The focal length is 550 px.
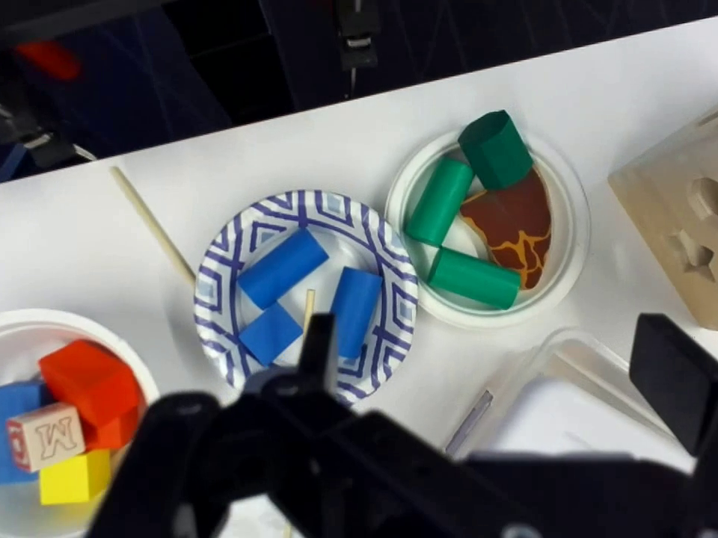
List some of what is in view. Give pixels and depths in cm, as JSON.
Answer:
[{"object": "letter cube", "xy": [51, 437], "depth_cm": 32.9}, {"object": "yellow block", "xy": [75, 479], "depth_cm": 34.3}, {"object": "blue-and-white patterned round bowl", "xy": [305, 202], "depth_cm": 37.6}, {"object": "blue block", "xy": [1, 451], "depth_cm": 34.7}]

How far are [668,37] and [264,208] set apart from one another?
1.138 ft

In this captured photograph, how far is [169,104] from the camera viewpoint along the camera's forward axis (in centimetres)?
120.2

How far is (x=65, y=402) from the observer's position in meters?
0.347

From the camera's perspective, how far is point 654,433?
296 mm

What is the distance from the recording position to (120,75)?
3.940 ft

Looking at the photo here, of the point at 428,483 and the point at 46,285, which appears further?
the point at 46,285

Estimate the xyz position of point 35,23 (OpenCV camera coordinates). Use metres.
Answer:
(-0.147, -0.112, 0.257)

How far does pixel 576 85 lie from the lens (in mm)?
424

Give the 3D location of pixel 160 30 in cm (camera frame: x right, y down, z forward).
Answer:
(-42.6, -51.5, 120.2)

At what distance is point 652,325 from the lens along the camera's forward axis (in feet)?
0.478

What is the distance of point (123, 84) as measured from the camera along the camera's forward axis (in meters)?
1.201

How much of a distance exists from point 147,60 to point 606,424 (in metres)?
1.206

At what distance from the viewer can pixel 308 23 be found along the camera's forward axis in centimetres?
117.5

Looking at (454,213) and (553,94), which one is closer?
(454,213)

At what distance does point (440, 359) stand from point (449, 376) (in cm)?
1.5

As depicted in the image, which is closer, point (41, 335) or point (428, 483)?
point (428, 483)

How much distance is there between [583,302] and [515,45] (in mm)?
990
